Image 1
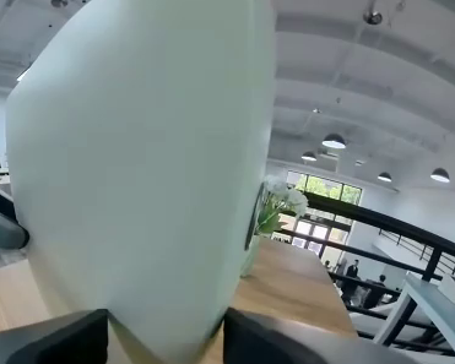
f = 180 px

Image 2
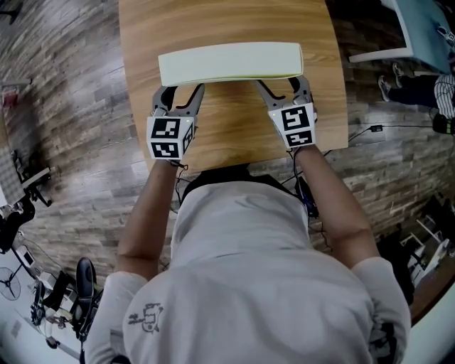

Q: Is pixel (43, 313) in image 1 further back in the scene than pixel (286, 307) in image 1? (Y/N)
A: N.
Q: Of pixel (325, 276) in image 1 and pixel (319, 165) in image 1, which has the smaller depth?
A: pixel (325, 276) in image 1
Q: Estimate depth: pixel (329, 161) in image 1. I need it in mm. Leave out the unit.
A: 7226
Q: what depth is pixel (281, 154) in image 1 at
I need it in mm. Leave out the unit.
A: 7789
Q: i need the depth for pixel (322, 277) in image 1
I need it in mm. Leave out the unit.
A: 615
